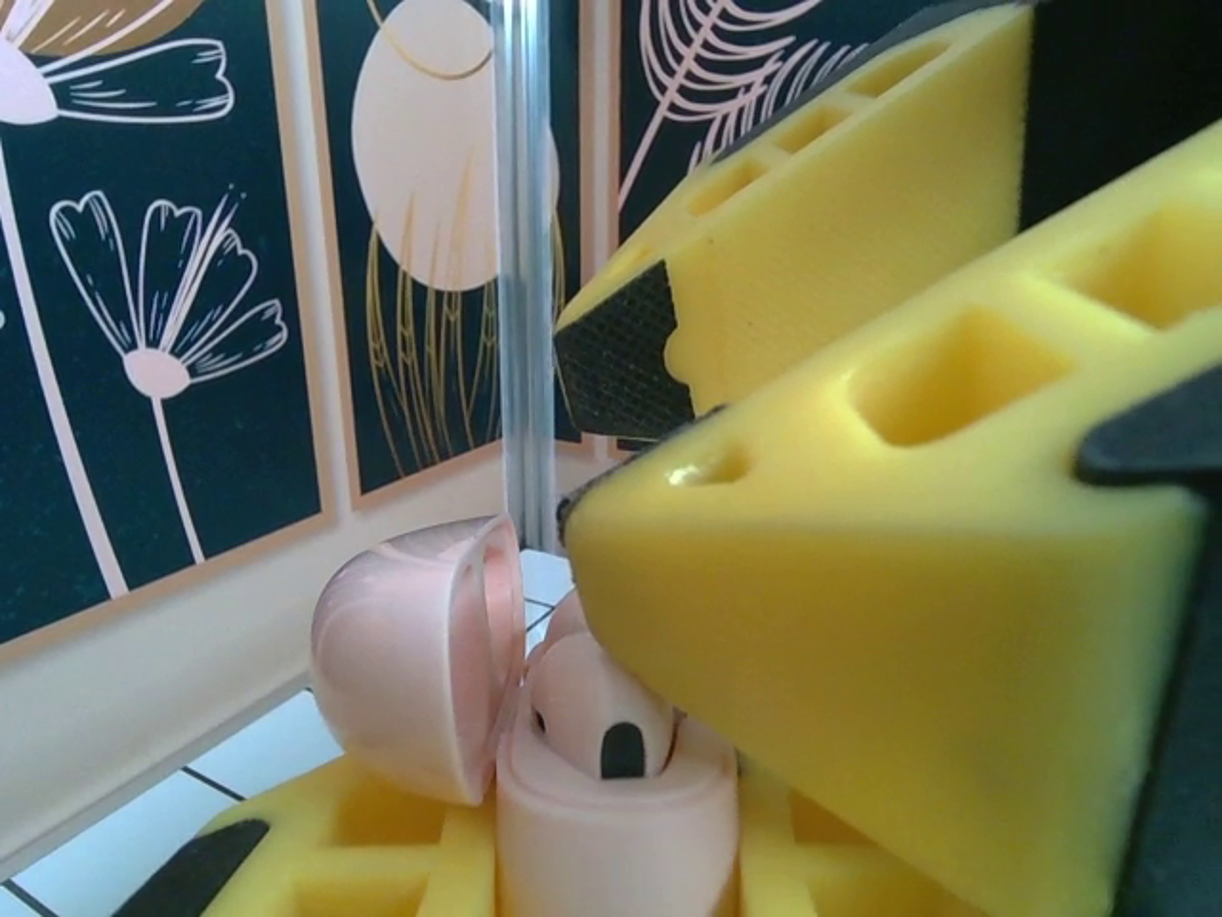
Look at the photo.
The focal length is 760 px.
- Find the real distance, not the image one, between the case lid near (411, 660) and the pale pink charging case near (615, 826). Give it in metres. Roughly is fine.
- Looks like 0.02 m.
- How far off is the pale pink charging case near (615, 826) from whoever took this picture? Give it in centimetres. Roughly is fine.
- It's roughly 5 cm from the lens.
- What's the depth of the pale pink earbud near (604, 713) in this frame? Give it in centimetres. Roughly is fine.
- It's roughly 6 cm from the lens.
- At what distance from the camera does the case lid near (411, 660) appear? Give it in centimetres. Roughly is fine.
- Roughly 6 cm.
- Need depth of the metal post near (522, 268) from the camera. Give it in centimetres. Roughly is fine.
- Depth: 78 cm.
